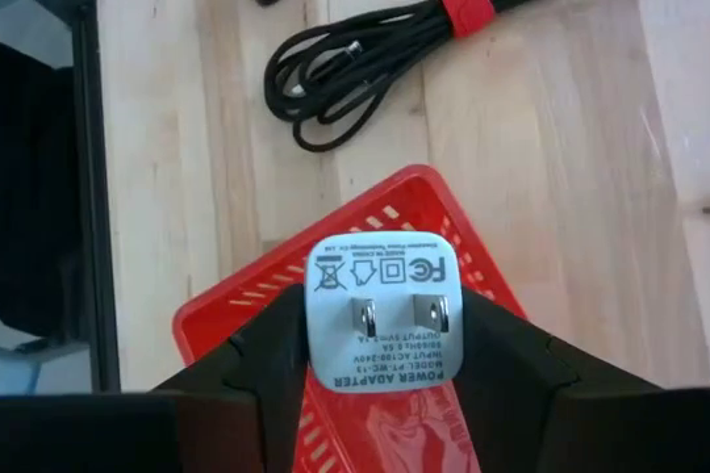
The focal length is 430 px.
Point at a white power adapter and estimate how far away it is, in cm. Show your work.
Position in the image: (381, 275)
Edges: (380, 231), (388, 390)
Size in the image = sqrt((388 - 380)^2 + (390 - 231)^2) = 159 px
True size ≈ 3.1 cm
Distance from the camera = focal length * true size / size in the image = 430 * 3.1 / 159 = 8.4 cm
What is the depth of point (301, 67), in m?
0.199
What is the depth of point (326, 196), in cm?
20.7
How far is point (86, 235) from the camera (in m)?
0.250
